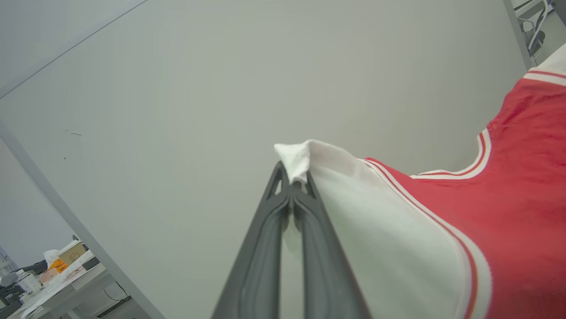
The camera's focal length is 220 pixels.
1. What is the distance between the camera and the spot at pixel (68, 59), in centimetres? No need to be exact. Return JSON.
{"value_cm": 42}
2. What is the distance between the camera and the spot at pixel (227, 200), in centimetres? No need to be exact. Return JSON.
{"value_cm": 50}
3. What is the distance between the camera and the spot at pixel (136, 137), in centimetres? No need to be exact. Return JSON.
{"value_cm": 46}
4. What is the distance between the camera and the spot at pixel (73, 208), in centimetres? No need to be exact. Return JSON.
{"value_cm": 47}
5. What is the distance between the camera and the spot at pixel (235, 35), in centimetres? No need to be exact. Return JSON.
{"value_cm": 45}
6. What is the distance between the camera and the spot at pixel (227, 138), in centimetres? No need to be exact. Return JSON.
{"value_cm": 47}
